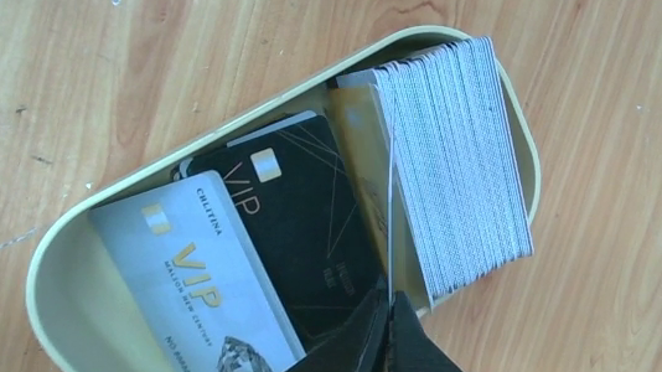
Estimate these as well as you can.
> Test item: indicate whether the cream oval tin tray located at column 87, row 320 is located left or right of the gripper.
left
> How far away along the pointing direction is the cream oval tin tray located at column 87, row 320 from the gripper fingertips (centimeters)?
2.4 cm
